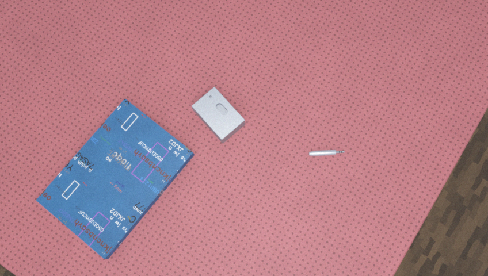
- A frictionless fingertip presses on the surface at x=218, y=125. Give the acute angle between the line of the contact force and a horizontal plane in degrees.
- 90°
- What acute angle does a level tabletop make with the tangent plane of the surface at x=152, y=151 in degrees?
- 0°
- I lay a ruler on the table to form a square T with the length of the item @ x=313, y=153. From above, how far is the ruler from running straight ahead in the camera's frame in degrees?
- 3°
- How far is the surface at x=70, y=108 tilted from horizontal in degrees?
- 0°
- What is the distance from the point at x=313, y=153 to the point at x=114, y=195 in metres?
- 0.308 m
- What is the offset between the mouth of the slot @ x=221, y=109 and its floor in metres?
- 0.008 m
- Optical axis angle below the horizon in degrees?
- 77°
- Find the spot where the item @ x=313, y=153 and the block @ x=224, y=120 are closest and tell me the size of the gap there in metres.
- 0.108 m
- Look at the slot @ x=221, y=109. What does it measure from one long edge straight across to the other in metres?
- 0.011 m
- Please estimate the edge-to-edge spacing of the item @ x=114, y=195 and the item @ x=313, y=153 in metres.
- 0.178 m
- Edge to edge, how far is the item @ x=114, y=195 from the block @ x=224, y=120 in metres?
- 0.044 m
